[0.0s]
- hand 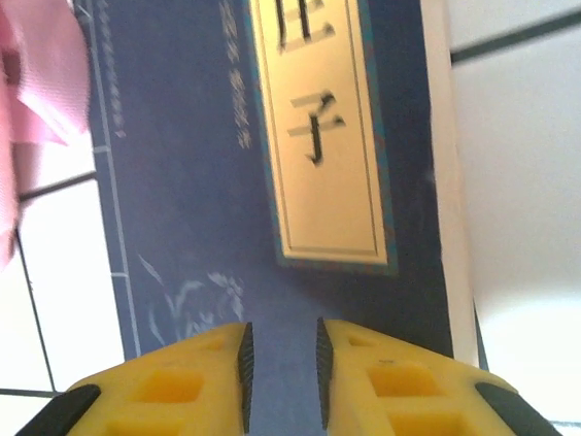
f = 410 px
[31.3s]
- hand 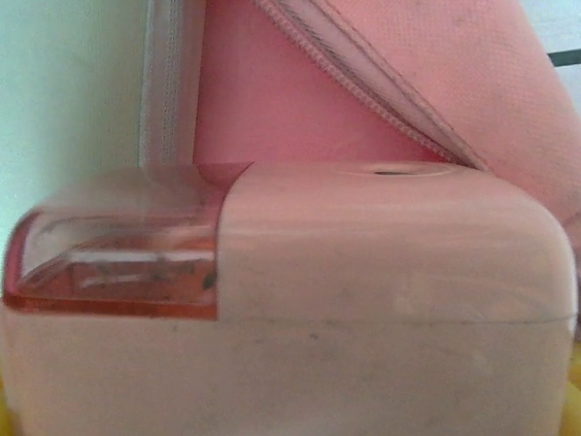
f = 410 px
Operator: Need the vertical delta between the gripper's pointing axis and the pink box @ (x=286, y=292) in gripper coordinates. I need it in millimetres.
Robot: 37 millimeters up
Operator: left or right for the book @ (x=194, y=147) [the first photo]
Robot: left
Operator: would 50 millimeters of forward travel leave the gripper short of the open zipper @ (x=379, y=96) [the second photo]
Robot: nope
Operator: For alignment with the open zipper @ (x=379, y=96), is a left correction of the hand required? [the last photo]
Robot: nope
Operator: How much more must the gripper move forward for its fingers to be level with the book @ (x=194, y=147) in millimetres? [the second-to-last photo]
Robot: 65 millimeters
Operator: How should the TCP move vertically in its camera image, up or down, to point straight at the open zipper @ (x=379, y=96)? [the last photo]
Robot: up
